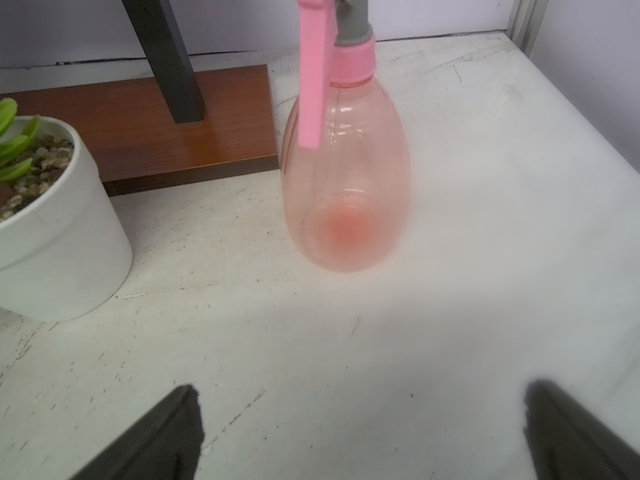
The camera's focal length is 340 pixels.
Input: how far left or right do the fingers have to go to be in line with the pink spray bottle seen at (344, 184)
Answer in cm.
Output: 1.1 cm left.
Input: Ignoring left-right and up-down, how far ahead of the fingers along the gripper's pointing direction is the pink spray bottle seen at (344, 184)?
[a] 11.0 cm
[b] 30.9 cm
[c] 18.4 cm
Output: a
